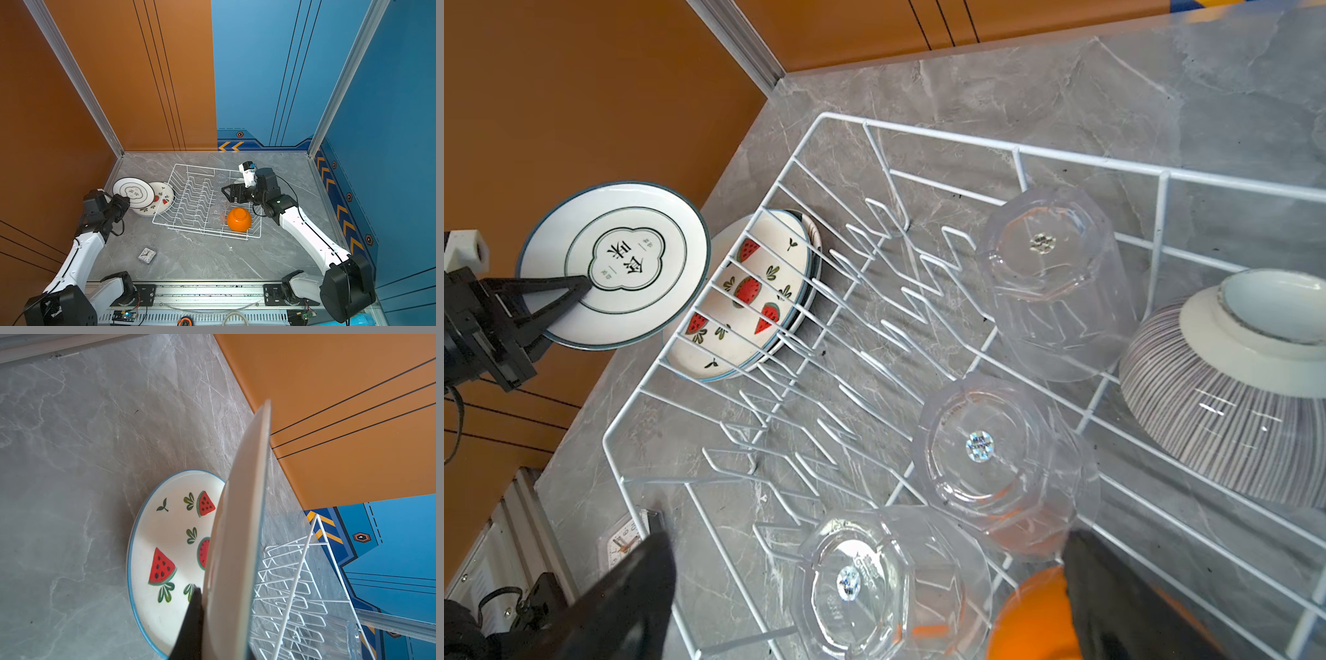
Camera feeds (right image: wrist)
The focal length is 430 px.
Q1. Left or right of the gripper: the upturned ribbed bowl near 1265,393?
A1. Right.

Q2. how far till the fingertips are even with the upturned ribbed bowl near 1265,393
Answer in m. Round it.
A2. 0.08 meters.

